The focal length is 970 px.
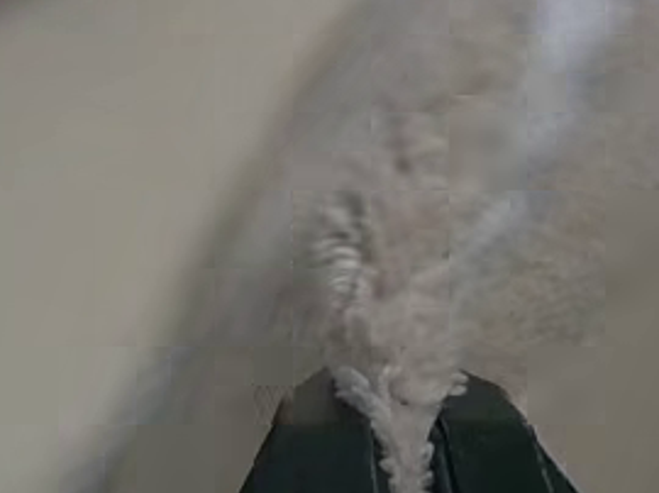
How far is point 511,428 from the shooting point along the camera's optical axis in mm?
77

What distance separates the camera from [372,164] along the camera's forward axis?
102 millimetres

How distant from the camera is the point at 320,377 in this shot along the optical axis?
0.265 feet

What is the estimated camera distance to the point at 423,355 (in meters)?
0.08

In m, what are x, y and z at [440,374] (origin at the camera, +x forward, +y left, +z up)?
(0.081, -0.009, -0.011)

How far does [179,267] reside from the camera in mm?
273

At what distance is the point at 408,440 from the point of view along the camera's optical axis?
3.00 inches

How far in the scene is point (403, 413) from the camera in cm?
7.8

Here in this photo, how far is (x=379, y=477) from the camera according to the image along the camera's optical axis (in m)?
0.07

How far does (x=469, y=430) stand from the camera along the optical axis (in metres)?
0.08
